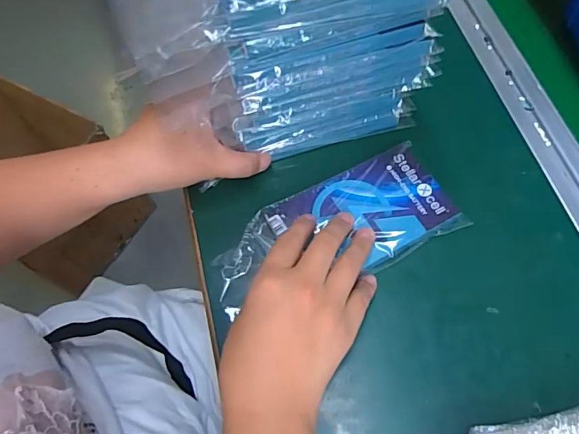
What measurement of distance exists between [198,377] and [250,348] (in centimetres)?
17.7

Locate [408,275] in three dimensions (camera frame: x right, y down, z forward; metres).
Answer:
(0.091, 0.045, 0.334)

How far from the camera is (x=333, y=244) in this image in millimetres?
294

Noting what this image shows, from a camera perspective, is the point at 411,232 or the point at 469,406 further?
the point at 411,232

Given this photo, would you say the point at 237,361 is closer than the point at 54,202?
Yes

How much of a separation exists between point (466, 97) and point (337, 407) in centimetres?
30.7

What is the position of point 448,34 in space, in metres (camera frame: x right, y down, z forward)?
(0.161, -0.184, 0.449)

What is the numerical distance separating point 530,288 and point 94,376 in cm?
34.0

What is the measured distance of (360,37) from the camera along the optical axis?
291mm

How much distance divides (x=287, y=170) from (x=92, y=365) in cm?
22.7

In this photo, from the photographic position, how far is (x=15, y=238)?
0.33m

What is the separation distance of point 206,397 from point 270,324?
183 millimetres

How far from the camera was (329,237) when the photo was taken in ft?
0.98

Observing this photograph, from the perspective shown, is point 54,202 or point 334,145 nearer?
point 54,202

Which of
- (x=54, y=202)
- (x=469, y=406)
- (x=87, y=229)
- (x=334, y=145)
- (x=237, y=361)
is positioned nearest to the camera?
(x=237, y=361)

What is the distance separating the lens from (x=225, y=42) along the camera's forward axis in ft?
0.84

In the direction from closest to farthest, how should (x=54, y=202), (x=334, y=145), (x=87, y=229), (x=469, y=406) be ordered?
1. (x=469, y=406)
2. (x=54, y=202)
3. (x=334, y=145)
4. (x=87, y=229)

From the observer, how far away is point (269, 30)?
258 mm

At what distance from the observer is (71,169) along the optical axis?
327 mm

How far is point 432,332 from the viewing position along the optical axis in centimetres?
32.1

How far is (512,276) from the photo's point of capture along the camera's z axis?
333 millimetres

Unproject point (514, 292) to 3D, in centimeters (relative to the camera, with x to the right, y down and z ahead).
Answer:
(17.0, 5.7, 32.7)

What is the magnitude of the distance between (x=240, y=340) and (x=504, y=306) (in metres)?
0.20
